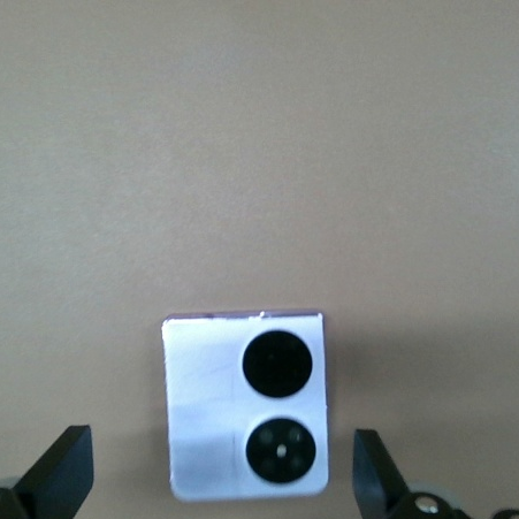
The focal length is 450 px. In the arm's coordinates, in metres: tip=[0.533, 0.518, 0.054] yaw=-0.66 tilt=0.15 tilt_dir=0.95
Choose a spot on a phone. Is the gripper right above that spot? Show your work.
Phone: pixel (245, 404)
Going straight down, the gripper lands at: (232, 409)
Offset right in the picture ≈ 0.006 m
Offset up in the picture ≈ 0.002 m
Picture right, in the arm's axes = (cos(yaw), sin(yaw)) = (cos(-0.66), sin(-0.66)) = (0.790, -0.613)
Picture up, in the arm's axes = (-sin(yaw), cos(yaw)) = (0.613, 0.790)
Move = offset right × picture right + offset up × picture up = 0.006 × (0.790, -0.613) + 0.002 × (0.613, 0.790) = (0.006, -0.002) m
New position = tip + move = (0.533, 0.518) + (0.006, -0.002) = (0.539, 0.516) m
Length of the move = √(0.006² + (-0.002)²) = 0.006 m
Lined up (within 0.02 m)? 0.006 < 0.02, so yes
